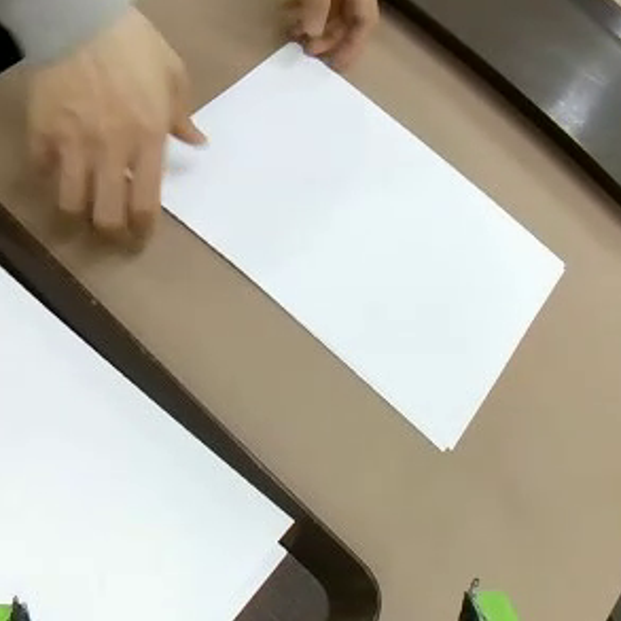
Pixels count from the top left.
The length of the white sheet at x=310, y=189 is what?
~298 mm
